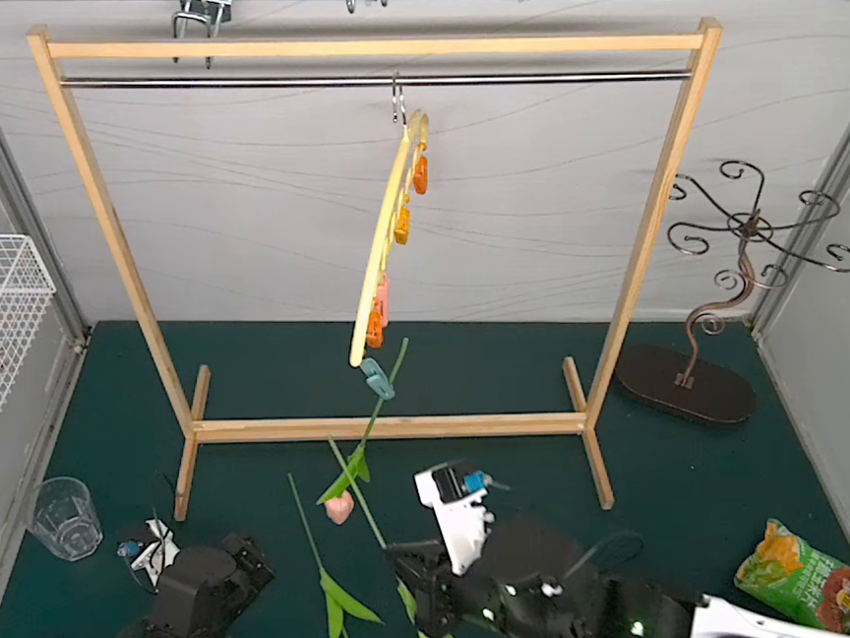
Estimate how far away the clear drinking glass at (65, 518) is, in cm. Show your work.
Physical span ≈ 11.2 cm
Edges: (65, 476), (65, 560)
Span in pixels = 560 − 476 = 84 px
Focal length ≈ 720 px
Depth = focal length × physical span / span in pixels = 720 × 11.2 / 84 = 96.0 cm
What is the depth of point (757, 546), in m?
0.941
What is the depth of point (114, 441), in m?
1.092
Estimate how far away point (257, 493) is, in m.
1.029
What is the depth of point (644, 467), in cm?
105.8
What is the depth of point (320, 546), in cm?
96.8
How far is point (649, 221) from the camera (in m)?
0.791
